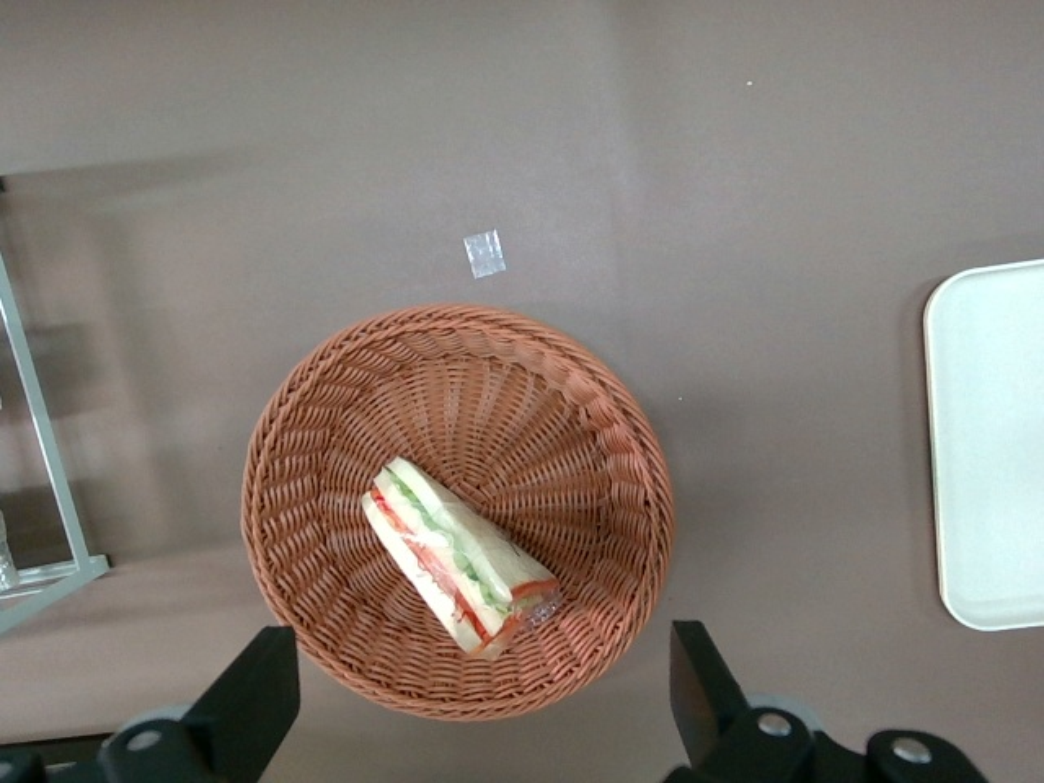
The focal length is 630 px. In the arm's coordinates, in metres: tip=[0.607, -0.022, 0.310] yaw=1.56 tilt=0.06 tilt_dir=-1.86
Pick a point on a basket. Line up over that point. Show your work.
Basket: pixel (498, 403)
Where the gripper would land: (533, 411)
Gap right in the picture ~ -0.025 m
Gap up in the picture ~ 0.006 m
Picture right, in the arm's axes = (cos(yaw), sin(yaw)) = (cos(1.56), sin(1.56)) = (0.011, 1.000)
Picture up, in the arm's axes = (-sin(yaw), cos(yaw)) = (-1.000, 0.011)
Move = gap right * picture right + gap up * picture up = -0.025 * (0.011, 1.000) + 0.006 * (-1.000, 0.011) = (-0.006, -0.025) m
New position = tip + move = (0.607, -0.022) + (-0.006, -0.025) = (0.601, -0.047) m
Distance to move = sqrt((-0.006)**2 + (-0.025)**2) = 0.026 m
Lined up already (within 0.02 m)? 0.026 >= 0.02, so no
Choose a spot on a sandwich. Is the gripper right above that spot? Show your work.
Sandwich: pixel (483, 588)
Where the gripper would land: (533, 411)
Gap right in the picture ~ -0.025 m
Gap up in the picture ~ -0.089 m
Picture right, in the arm's axes = (cos(yaw), sin(yaw)) = (cos(1.56), sin(1.56)) = (0.011, 1.000)
Picture up, in the arm's axes = (-sin(yaw), cos(yaw)) = (-1.000, 0.011)
Move = gap right * picture right + gap up * picture up = -0.025 * (0.011, 1.000) + (-0.089) * (-1.000, 0.011) = (0.089, -0.026) m
New position = tip + move = (0.607, -0.022) + (0.089, -0.026) = (0.696, -0.048) m
Distance to move = sqrt(0.089**2 + (-0.026)**2) = 0.093 m
Lined up (within 0.02 m)? 0.093 >= 0.02, so no
